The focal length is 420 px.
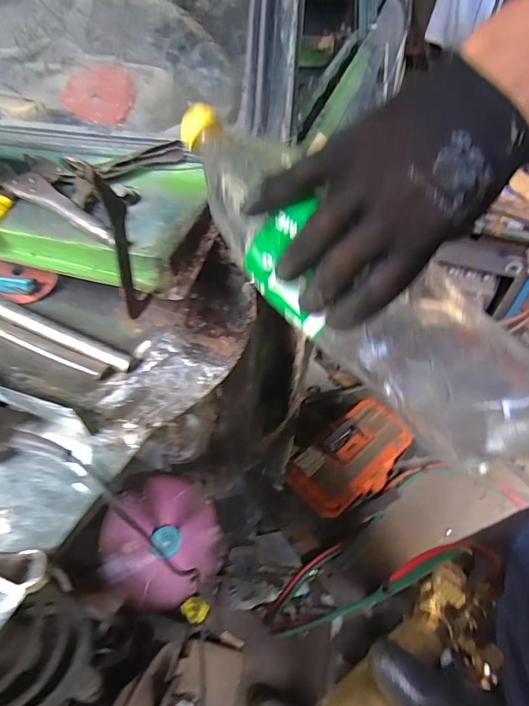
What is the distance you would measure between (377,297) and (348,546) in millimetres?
1169

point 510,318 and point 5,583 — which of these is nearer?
point 5,583

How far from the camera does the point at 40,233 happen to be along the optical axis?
0.461 metres

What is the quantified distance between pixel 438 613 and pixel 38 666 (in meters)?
0.491

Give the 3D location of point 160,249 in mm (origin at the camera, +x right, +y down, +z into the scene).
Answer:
(-112, -110, 451)

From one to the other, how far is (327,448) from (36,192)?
1.022 meters

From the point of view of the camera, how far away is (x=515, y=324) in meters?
1.303

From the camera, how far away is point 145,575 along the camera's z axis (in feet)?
3.644

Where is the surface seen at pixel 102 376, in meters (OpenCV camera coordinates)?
(-0.188, 0.029, 0.480)

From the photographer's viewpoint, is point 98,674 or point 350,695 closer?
point 350,695

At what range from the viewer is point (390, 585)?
623 millimetres

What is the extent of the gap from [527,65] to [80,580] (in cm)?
145.3

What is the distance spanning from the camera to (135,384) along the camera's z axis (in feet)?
1.589

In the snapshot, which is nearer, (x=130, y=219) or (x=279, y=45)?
(x=130, y=219)

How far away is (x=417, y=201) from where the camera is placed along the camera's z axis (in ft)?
0.773

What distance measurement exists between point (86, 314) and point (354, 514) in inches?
41.56

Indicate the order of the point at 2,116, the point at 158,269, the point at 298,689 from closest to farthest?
the point at 158,269
the point at 2,116
the point at 298,689

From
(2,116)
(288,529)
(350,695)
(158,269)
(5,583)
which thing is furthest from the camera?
(288,529)

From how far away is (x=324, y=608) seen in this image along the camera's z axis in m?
1.159

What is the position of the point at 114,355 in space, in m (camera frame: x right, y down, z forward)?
(-0.179, 0.003, 0.494)

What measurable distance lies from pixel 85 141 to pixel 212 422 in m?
0.385

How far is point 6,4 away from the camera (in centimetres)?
52.5

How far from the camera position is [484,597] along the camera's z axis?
328mm
